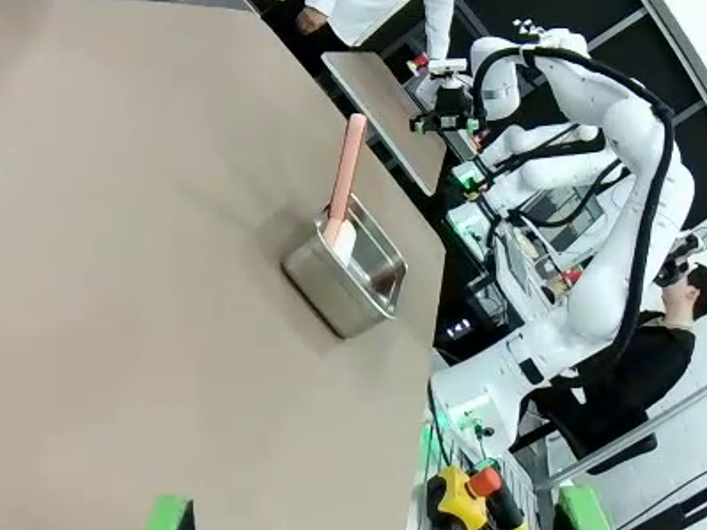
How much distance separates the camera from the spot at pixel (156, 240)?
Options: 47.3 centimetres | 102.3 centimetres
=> 47.3 centimetres
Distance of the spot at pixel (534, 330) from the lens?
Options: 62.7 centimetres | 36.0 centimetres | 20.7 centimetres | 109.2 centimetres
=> 109.2 centimetres
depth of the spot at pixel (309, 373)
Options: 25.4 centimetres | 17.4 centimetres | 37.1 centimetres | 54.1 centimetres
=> 54.1 centimetres
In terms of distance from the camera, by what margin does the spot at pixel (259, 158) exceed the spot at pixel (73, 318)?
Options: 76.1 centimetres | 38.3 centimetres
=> 38.3 centimetres
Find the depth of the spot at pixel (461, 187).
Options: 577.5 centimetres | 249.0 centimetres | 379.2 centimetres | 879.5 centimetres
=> 249.0 centimetres
